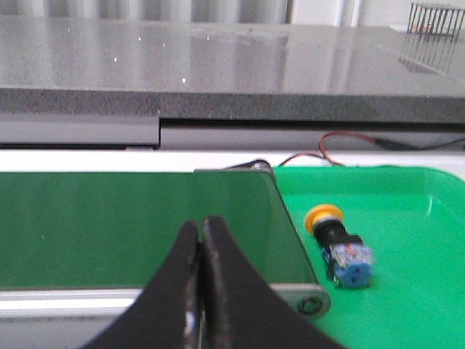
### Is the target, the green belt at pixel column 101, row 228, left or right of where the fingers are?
left

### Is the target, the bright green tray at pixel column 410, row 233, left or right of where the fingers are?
right

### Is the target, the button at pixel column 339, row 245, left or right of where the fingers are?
right

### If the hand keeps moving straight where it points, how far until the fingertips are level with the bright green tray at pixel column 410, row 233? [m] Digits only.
0.264

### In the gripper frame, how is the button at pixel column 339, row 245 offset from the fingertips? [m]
0.116 right, then 0.139 down, then 0.202 forward

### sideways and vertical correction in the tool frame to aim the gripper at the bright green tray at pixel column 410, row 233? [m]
0.209 right, then 0.166 down

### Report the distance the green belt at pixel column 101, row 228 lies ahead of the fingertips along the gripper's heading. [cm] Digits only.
16.9

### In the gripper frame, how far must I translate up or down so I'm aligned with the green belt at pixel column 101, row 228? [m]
0.102 down

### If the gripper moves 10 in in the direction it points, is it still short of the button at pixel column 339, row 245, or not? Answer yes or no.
No

